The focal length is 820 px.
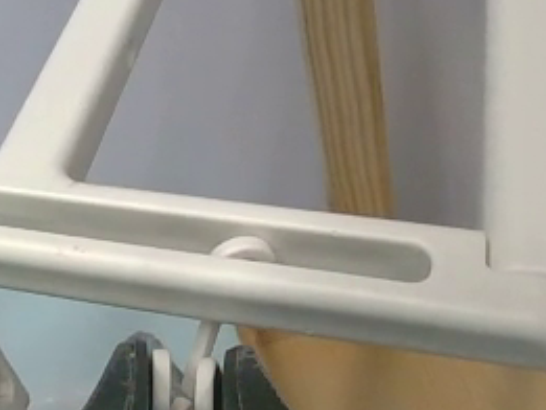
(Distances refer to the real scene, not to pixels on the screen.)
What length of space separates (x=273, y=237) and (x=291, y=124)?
24.94 inches

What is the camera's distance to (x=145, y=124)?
0.794m

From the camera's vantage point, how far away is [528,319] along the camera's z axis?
109 mm

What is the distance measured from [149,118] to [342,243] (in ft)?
2.243

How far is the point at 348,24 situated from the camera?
1.756 feet

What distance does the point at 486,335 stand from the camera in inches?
4.34

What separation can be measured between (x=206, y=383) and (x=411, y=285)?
3.6cm

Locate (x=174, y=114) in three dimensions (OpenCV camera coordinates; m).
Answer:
(-0.094, -0.085, 0.775)

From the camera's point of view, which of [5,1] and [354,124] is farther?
[5,1]

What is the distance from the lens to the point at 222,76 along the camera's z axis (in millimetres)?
735

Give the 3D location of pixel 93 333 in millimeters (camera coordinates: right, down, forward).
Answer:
(-174, 124, 771)

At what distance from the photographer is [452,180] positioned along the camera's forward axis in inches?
29.50

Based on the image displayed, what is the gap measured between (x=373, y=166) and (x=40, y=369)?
1.216ft

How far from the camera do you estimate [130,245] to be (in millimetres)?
125

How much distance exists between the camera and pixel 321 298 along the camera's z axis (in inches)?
4.53

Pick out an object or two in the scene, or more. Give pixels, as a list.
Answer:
- clip (195, 385)
